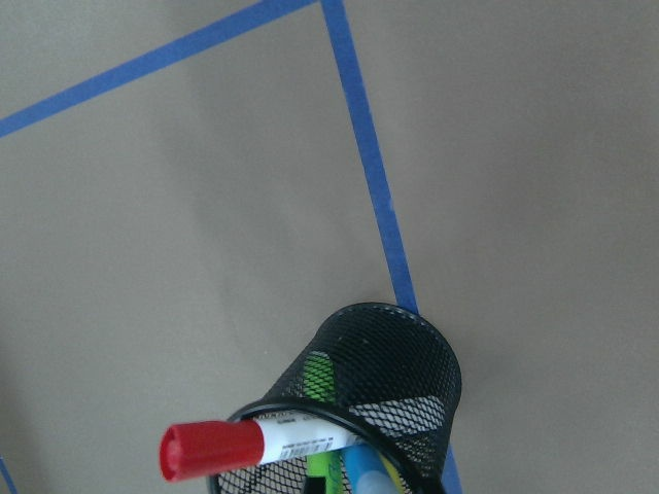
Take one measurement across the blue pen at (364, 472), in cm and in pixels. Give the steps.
True span: about 1.3 cm
Edge pixels: (348, 478), (384, 466)
Apparent span = sqrt((384 - 348)^2 + (478 - 466)^2) = 38 px
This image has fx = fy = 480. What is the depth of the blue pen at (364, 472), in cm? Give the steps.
Depth = focal length * true span / apparent span = 480 * 1.3 / 38 = 16.4 cm
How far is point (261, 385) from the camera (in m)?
0.287
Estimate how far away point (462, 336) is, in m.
0.233
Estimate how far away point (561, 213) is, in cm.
20.3
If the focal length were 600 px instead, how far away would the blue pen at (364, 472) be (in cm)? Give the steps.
Depth = focal length * true span / apparent span = 600 * 1.3 / 38 = 20.5 cm
